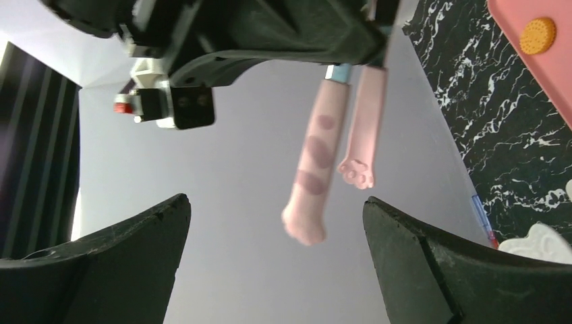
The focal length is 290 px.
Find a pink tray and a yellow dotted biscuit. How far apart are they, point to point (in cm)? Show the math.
Pink tray: pixel (549, 64), depth ≈ 40.6 cm
Yellow dotted biscuit: pixel (539, 34), depth ≈ 40.3 cm
Gap in the image plane ≈ 4.5 cm
Depth gap = 40.6 − 40.3 = 0.3 cm
Distance = √(gap in the image plane² + depth gap²) = √(4.5² + 0.3²) = 4.5 cm
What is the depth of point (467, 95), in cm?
60.5
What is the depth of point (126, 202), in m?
0.75
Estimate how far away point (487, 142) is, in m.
0.57
